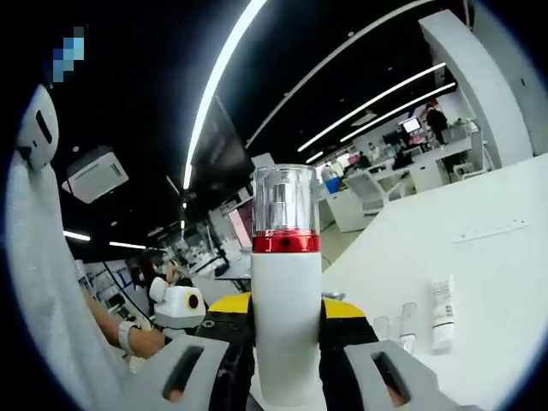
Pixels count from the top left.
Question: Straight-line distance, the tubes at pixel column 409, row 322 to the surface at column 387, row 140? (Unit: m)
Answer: 5.42

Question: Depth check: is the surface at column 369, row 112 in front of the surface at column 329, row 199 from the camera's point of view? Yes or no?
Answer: no

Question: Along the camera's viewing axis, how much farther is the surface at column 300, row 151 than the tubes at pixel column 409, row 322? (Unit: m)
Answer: 5.09

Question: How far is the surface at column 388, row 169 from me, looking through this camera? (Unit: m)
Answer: 2.58

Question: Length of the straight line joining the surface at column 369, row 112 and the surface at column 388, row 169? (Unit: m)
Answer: 3.13

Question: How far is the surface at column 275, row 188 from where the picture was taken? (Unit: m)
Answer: 0.09

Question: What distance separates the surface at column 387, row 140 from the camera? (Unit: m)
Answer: 4.30

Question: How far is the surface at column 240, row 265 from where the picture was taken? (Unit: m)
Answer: 0.76

